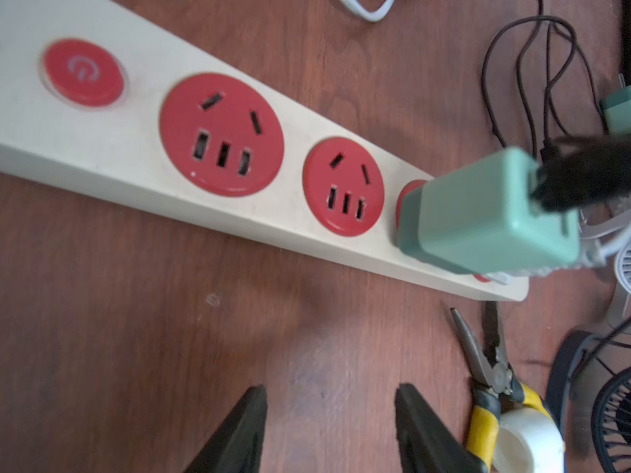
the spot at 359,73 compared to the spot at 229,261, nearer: the spot at 229,261
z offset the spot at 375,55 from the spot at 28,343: 6 cm
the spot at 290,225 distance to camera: 9 cm
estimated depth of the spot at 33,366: 8 cm
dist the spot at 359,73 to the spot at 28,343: 16 cm
